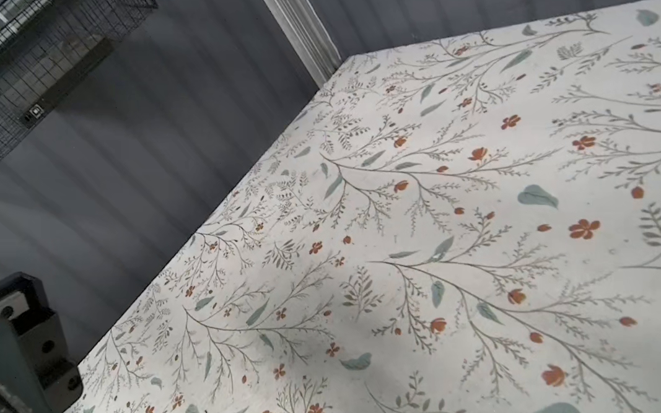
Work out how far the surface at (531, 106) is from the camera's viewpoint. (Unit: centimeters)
41.4cm
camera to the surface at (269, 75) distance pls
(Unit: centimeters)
78.6cm
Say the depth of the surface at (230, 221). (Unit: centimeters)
61.5cm
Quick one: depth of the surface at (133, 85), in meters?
0.645m
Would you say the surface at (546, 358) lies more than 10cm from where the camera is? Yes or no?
Yes
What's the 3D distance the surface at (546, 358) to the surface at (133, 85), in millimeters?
643mm
